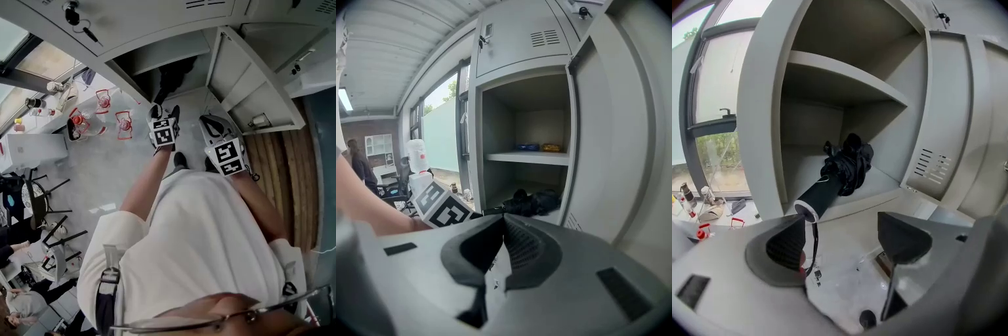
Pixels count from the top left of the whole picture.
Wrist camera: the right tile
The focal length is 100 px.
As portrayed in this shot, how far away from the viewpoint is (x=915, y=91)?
0.165 metres

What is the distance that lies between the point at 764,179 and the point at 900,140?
282 millimetres

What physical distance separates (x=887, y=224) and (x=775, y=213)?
12.1cm

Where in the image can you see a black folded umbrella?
(848,166)

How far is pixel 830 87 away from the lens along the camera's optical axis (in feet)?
0.614

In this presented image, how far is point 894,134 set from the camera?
241 millimetres

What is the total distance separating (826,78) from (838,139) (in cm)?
38.8

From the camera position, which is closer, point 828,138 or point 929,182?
point 929,182

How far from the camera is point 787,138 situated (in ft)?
1.366

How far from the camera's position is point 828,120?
46.0 cm

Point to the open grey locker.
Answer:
[845, 71]

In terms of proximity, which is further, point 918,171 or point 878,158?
point 878,158

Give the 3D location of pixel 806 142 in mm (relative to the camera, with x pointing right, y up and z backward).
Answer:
(-166, 124, -465)

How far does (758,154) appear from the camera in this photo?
72 mm

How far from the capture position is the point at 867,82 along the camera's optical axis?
13.6 centimetres

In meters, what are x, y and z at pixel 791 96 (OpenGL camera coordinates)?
(-0.183, 0.268, -0.299)

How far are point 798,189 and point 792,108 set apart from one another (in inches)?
15.35

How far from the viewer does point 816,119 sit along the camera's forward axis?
1.427 ft

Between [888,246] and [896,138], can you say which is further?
[896,138]
